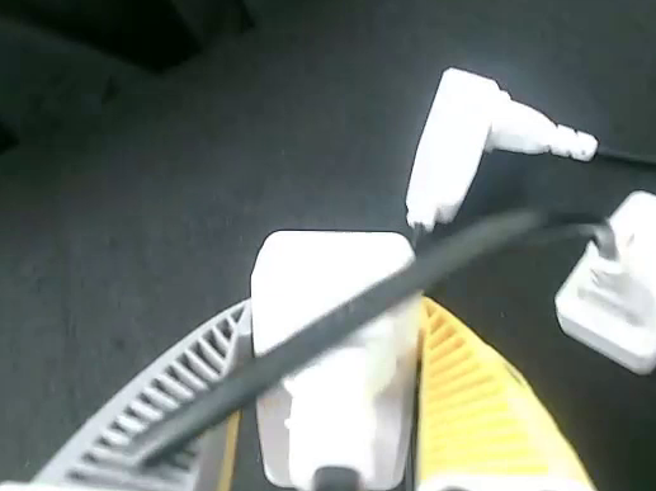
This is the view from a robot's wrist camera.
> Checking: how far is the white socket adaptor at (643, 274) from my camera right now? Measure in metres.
0.176 metres.
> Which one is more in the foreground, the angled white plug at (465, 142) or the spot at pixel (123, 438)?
The spot at pixel (123, 438).
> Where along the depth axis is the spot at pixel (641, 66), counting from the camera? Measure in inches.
8.8 inches.
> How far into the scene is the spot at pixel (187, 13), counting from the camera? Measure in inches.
11.8 inches.
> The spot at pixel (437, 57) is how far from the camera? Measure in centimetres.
25.0 centimetres.
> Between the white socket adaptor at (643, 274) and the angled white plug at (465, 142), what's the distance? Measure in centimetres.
7.0 centimetres.
